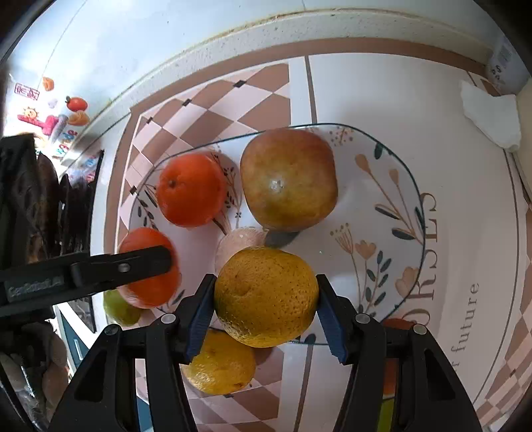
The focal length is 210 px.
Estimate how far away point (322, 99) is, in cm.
16.6
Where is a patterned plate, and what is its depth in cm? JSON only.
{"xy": [368, 246], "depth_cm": 13.4}
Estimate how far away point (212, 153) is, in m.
0.172
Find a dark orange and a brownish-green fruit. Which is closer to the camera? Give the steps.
Dark orange: at (193, 186), depth ≈ 14.2 cm
Brownish-green fruit: at (287, 167), depth ≈ 10.2 cm
Depths: 10.2 < 14.2
Closer: brownish-green fruit
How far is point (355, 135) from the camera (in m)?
0.127
